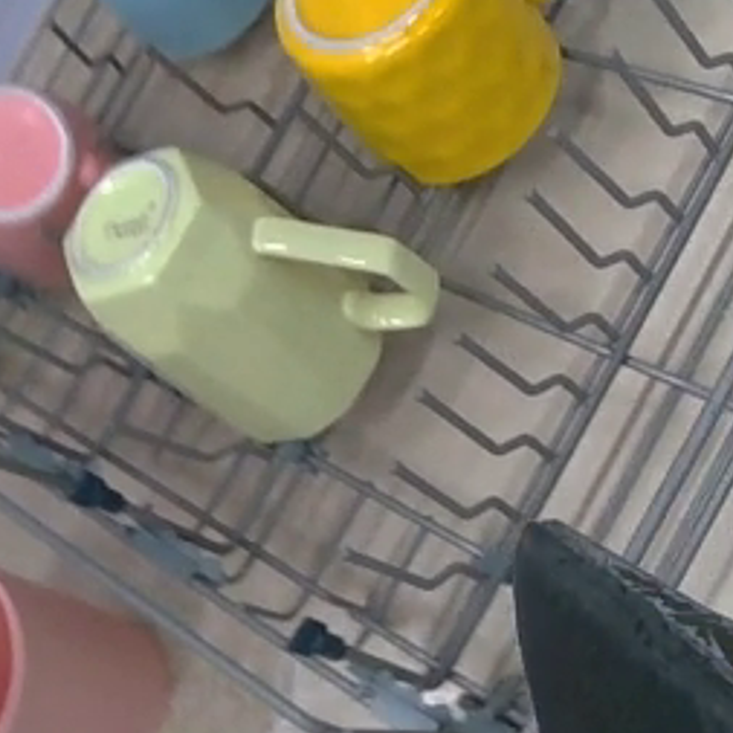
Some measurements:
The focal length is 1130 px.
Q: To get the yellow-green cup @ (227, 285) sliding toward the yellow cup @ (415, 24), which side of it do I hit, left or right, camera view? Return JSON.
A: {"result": "left"}
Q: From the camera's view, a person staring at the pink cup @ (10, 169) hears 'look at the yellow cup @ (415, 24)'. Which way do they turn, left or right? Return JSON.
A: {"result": "right"}
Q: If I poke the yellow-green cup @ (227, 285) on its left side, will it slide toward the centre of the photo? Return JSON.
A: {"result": "yes"}
